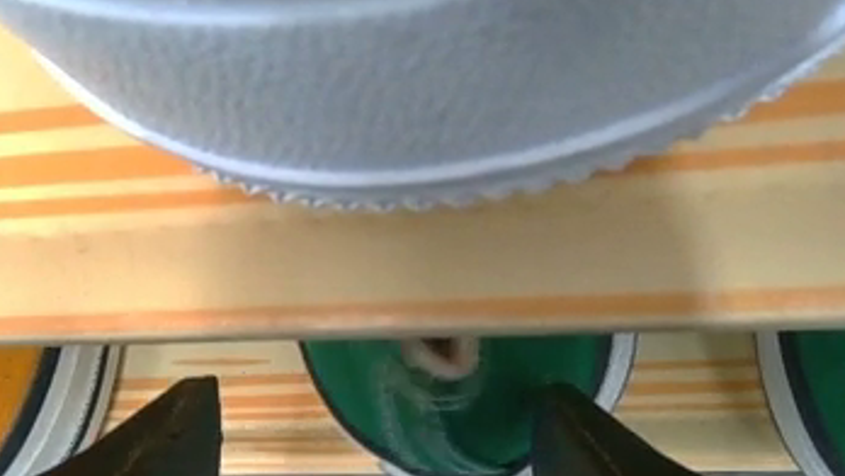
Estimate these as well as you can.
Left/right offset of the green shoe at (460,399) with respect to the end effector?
Right: 0.013 metres
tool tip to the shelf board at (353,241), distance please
About 0.083 metres
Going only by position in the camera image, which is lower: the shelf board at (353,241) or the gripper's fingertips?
The gripper's fingertips
